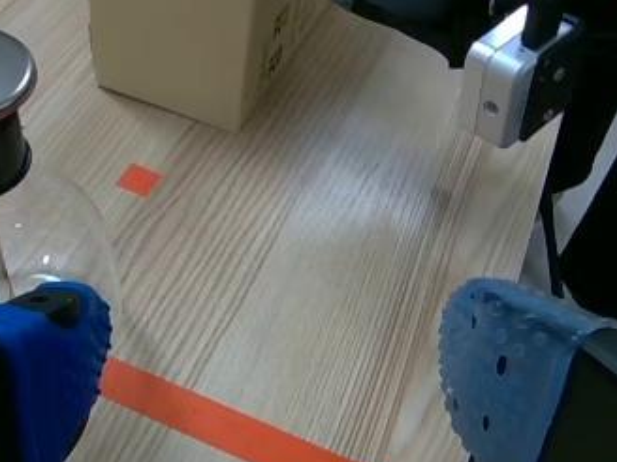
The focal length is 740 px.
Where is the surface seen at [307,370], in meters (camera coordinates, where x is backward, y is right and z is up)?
(-0.344, -0.001, -0.066)

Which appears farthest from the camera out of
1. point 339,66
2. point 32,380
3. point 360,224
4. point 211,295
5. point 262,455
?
point 339,66

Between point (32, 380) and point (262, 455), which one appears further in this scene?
point (262, 455)

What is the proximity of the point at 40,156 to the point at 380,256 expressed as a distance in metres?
0.20

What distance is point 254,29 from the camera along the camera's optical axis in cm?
39.4

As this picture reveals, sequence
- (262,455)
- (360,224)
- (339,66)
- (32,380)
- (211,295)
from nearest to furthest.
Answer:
(32,380) < (262,455) < (211,295) < (360,224) < (339,66)

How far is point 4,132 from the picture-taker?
226mm

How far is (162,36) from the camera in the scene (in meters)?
0.41

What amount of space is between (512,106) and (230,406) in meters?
0.17

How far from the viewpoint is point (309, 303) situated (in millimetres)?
370

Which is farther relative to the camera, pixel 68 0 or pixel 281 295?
pixel 68 0

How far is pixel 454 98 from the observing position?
0.49m

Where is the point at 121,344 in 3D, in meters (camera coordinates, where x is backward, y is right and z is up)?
(-0.339, -0.088, -0.054)

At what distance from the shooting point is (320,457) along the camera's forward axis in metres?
0.32

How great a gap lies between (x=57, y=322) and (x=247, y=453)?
218 mm

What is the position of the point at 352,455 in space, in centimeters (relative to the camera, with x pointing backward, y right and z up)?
(-32.0, 1.9, -9.8)

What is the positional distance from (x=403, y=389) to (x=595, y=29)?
18.3cm

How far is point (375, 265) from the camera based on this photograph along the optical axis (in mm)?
391

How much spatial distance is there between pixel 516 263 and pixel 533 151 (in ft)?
0.30

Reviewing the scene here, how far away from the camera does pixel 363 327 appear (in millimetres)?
365

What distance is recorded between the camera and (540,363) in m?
0.11

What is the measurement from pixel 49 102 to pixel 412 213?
225mm

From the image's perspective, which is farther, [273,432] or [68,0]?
[68,0]
